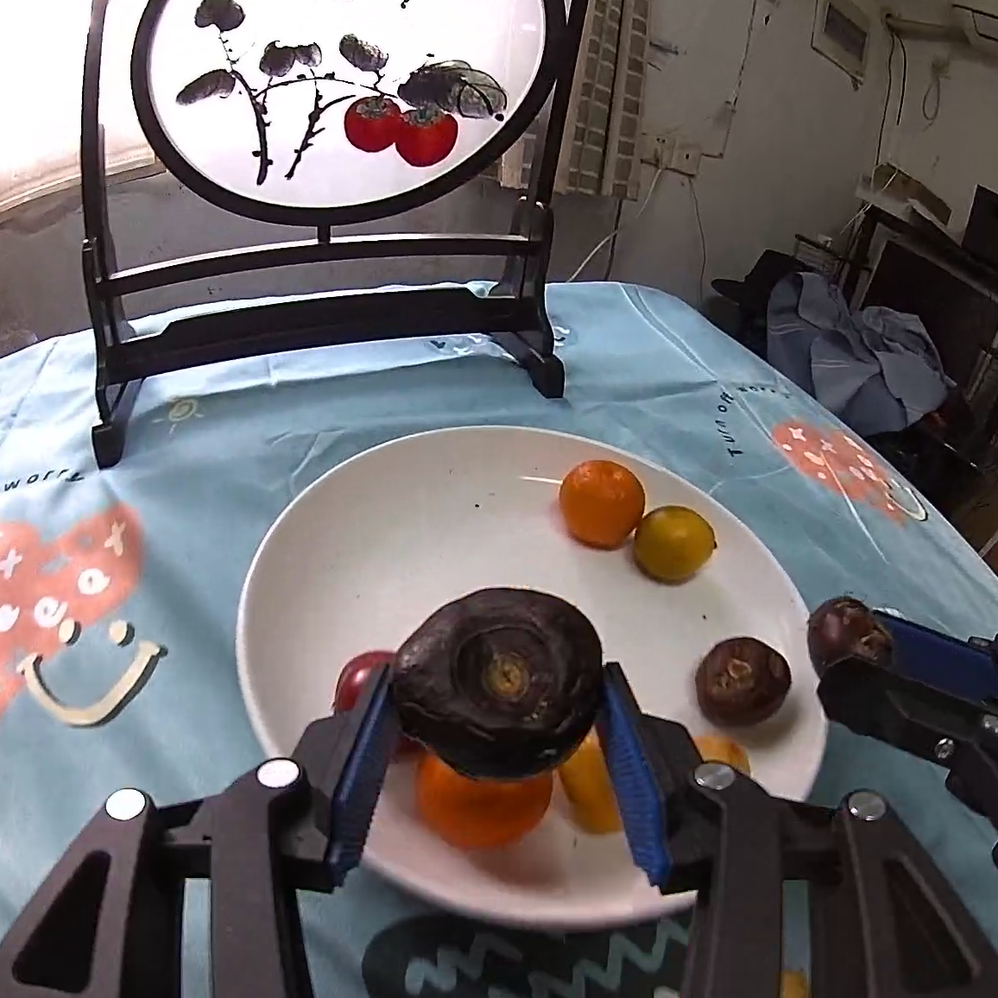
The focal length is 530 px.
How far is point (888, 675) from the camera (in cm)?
10.0
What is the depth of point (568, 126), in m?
0.675
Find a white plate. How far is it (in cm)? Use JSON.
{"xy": [409, 544], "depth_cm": 26.3}
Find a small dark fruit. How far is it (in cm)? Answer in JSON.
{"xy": [743, 679], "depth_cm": 20.1}
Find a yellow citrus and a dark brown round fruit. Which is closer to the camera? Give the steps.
Yellow citrus: at (674, 541), depth ≈ 25.3 cm
Dark brown round fruit: at (500, 682), depth ≈ 10.6 cm
Comparison: 10.6 < 25.3
Closer: dark brown round fruit
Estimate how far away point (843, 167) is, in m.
0.977
